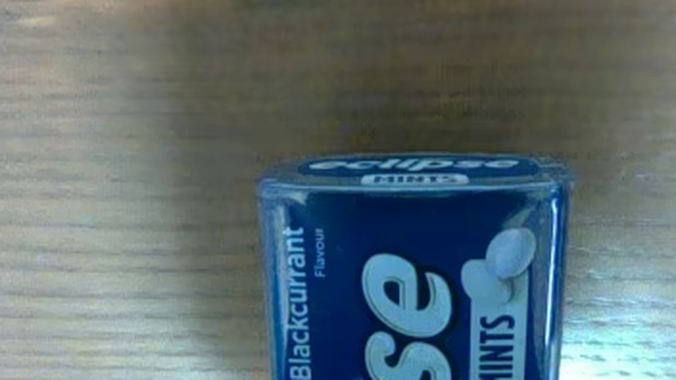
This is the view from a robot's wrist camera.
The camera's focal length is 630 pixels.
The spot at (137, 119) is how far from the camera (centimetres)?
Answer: about 10.6 centimetres
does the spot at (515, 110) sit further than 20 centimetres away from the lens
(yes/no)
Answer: no
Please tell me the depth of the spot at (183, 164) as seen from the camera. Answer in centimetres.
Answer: about 10.6 centimetres
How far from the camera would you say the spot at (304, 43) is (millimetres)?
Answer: about 99 millimetres
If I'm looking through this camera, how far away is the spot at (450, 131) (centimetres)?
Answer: about 9.8 centimetres
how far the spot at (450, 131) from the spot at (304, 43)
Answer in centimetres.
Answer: about 2.6 centimetres
